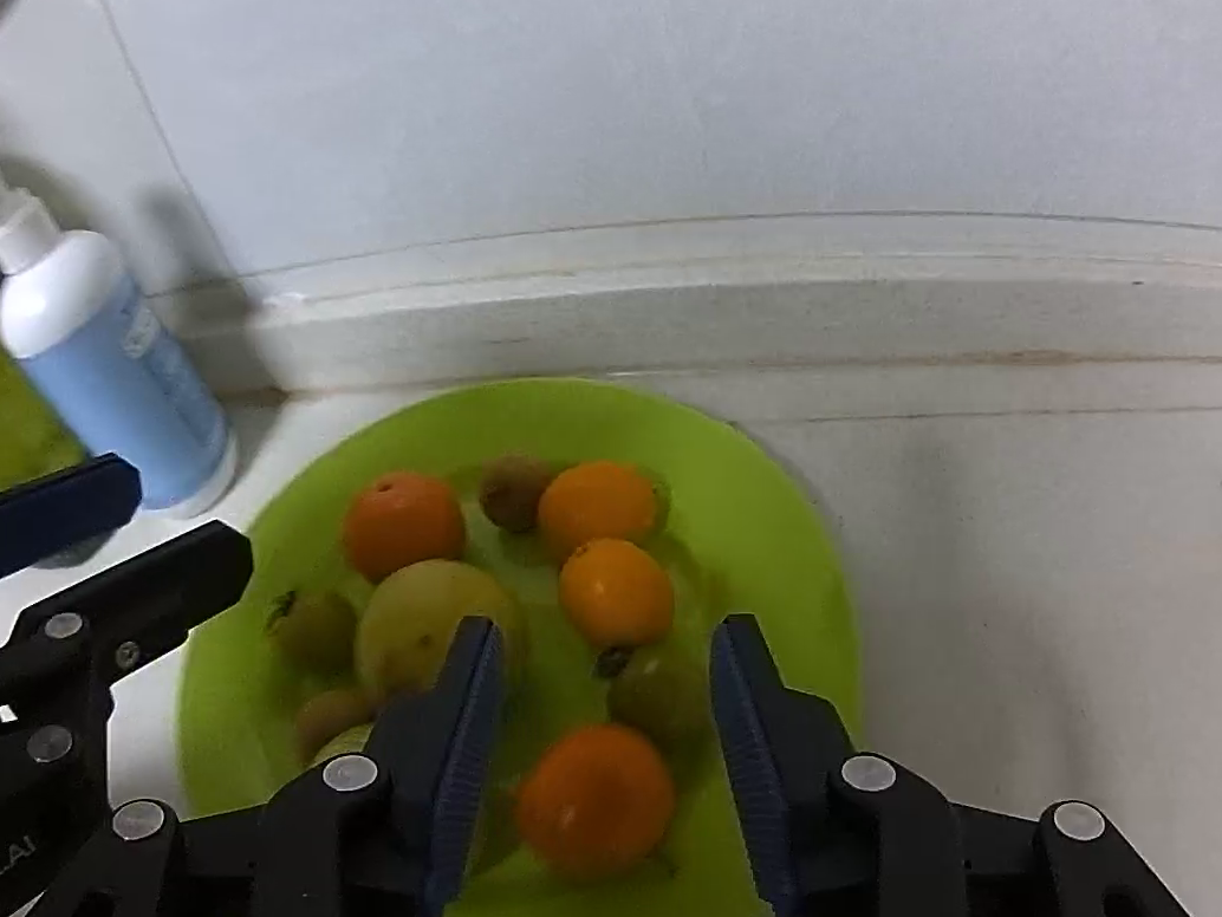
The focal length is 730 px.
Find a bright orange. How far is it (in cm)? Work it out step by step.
Pixel: (598, 499)
Edges: (538, 521), (652, 488)
Span in pixels = √((652 − 538)² + (521 − 488)²) = 119 px
Real span ≈ 3.7 cm
Depth = focal length × real span ÷ span in pixels = 730 × 3.7 ÷ 119 = 22.7 cm
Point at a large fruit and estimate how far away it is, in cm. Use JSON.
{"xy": [408, 626], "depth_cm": 17.9}
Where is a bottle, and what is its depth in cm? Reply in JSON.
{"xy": [73, 317], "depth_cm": 20.6}
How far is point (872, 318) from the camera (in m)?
0.266
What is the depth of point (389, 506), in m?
0.223
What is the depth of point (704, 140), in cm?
23.5
